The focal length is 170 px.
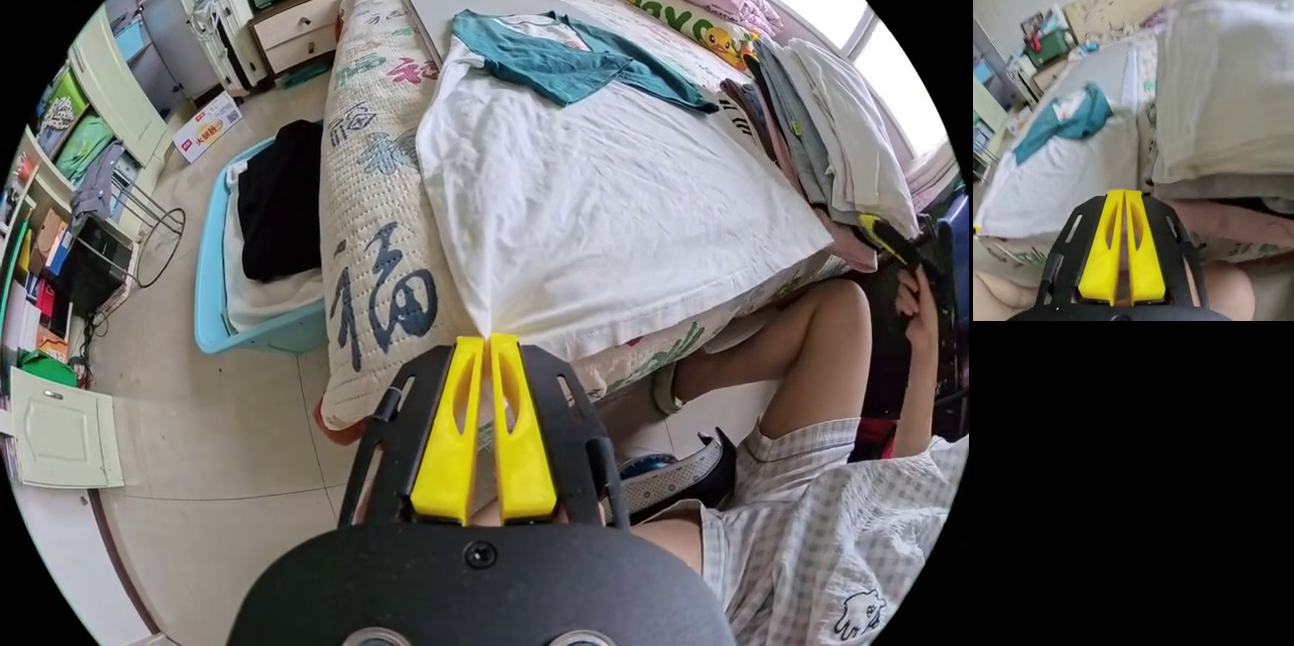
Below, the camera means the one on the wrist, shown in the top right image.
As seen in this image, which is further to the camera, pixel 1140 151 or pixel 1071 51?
pixel 1071 51

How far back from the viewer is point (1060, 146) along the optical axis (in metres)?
0.578

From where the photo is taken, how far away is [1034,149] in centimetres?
62.3

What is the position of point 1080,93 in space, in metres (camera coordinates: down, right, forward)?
(-0.369, -0.276, 0.846)

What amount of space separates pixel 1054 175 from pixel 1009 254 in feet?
1.160

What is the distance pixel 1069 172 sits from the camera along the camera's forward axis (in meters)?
0.474

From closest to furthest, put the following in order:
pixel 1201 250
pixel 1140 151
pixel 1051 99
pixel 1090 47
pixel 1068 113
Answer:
pixel 1201 250
pixel 1140 151
pixel 1068 113
pixel 1051 99
pixel 1090 47

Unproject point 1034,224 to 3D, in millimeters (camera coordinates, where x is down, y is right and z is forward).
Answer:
(171, -280, 394)

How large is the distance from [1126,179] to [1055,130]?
1.402ft

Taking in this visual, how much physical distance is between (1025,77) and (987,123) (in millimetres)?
1023

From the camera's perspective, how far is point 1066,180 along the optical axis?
459 millimetres

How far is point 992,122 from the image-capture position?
88.32 inches

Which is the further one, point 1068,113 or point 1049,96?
point 1049,96

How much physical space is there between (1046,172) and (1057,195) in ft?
0.402

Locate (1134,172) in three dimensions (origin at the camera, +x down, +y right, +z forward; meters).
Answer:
(0.029, 0.002, 0.409)

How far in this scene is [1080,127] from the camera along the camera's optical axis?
0.593 m

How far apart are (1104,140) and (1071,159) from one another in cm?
12.3

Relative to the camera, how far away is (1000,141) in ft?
7.720

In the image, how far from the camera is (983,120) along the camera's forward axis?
6.823 ft

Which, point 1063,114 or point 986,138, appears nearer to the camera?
point 1063,114

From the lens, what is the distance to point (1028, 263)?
45.3cm

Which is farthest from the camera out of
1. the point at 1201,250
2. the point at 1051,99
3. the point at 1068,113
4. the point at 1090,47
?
the point at 1090,47

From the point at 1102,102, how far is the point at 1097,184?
350 millimetres
